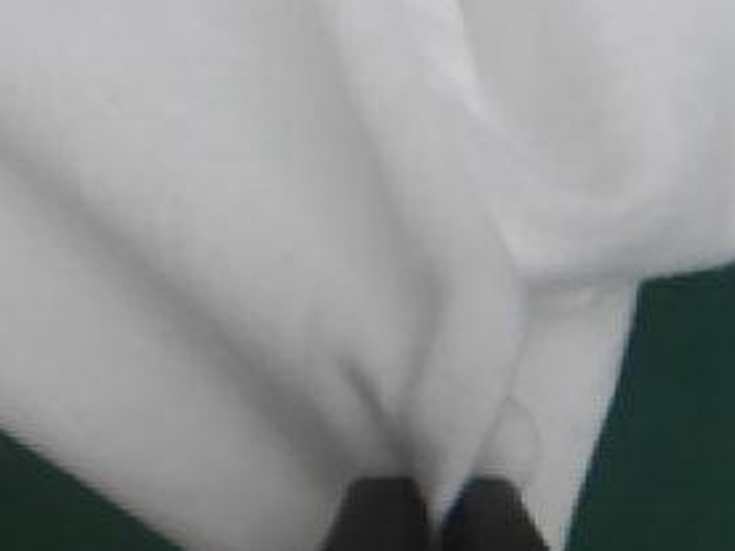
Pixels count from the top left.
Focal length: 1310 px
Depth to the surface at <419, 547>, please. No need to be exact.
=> approximately 11 cm
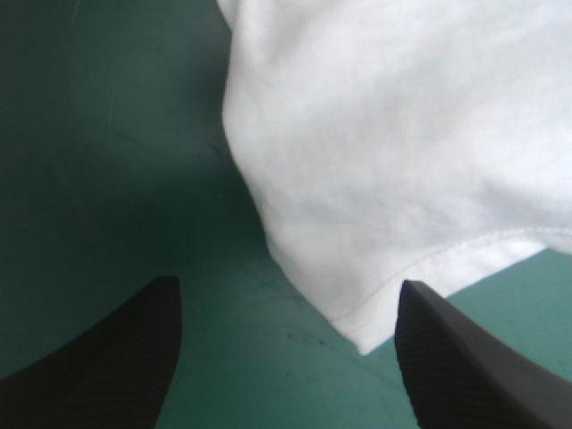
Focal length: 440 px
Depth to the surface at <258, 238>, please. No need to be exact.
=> approximately 14 cm
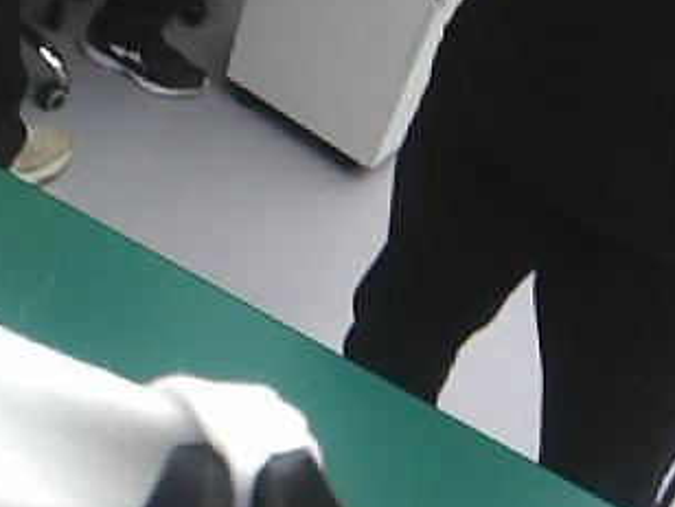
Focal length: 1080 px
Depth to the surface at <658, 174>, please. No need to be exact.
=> approximately 92 cm
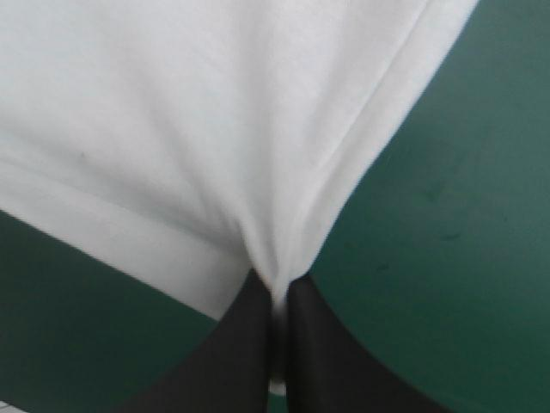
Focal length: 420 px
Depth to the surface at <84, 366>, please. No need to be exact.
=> approximately 23 cm
